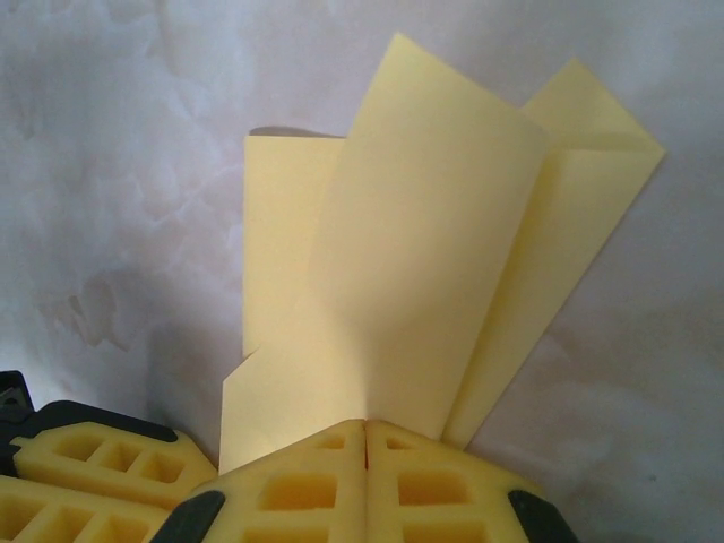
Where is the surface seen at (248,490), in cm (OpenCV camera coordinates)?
(-1.7, 3.1, 6.5)

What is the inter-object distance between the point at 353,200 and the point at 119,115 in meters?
0.09

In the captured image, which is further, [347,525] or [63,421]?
[63,421]

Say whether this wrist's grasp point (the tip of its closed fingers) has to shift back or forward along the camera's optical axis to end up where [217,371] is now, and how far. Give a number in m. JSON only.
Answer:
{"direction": "forward", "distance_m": 0.031}

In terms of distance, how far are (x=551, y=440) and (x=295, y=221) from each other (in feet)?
0.21

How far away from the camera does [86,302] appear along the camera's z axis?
0.17 metres

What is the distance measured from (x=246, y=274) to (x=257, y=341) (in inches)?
0.67

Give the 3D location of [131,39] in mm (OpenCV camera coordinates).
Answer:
(-64, -66, 122)

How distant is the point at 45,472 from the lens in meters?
0.11

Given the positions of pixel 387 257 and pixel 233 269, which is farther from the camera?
pixel 233 269

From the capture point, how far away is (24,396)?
0.502ft

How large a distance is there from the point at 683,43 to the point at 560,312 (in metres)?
0.04

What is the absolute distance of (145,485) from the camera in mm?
114

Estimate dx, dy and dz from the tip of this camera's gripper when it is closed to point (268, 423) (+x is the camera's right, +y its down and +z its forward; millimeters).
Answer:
(-24, 2, 19)

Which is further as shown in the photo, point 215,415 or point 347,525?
point 215,415

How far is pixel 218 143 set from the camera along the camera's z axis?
0.353 feet

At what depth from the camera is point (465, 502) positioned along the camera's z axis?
0.219 feet

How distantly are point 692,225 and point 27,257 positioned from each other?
23.9cm

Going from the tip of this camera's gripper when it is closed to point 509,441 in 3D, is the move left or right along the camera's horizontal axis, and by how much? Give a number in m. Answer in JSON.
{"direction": "right", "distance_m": 0.025}

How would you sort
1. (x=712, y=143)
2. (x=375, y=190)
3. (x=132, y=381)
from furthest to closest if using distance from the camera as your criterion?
(x=132, y=381), (x=375, y=190), (x=712, y=143)

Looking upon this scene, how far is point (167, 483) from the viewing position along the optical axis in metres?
0.12

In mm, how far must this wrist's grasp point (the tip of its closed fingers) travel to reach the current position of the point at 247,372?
39

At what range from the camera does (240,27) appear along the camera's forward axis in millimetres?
97

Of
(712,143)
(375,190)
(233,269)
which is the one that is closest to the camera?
(712,143)

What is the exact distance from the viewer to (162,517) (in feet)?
0.35

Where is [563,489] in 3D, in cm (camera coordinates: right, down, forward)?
(3.3, 3.5, 7.2)
